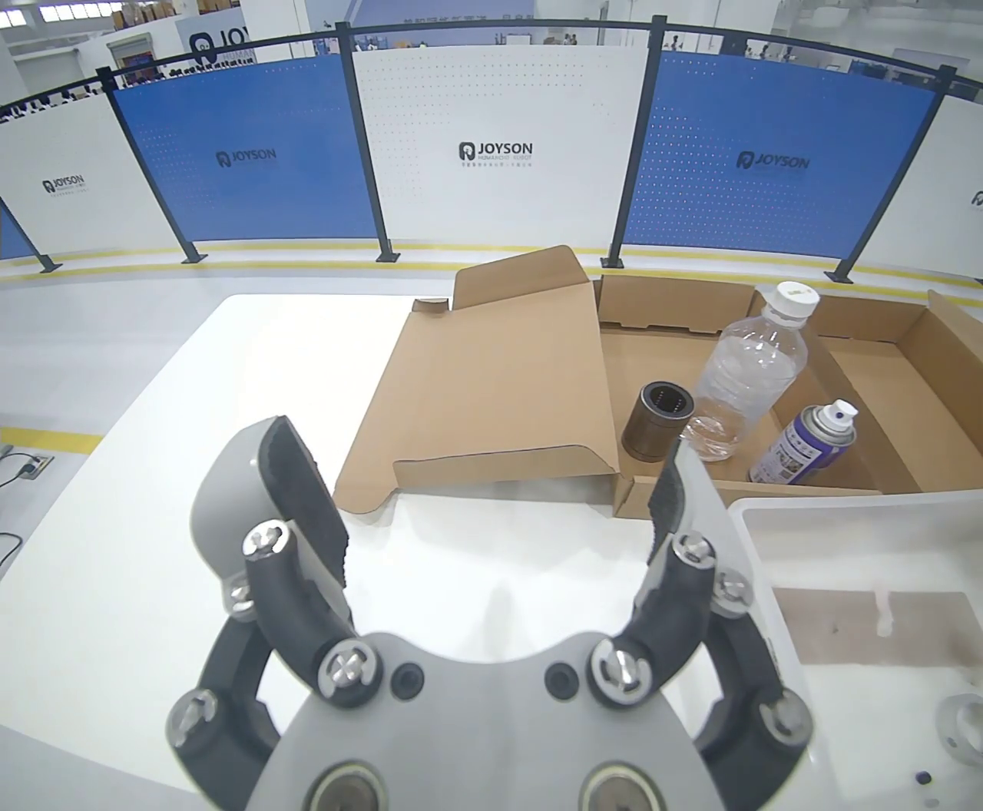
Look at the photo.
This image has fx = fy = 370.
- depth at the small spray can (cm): 29.1
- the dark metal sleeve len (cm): 8.2
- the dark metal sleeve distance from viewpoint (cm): 33.6
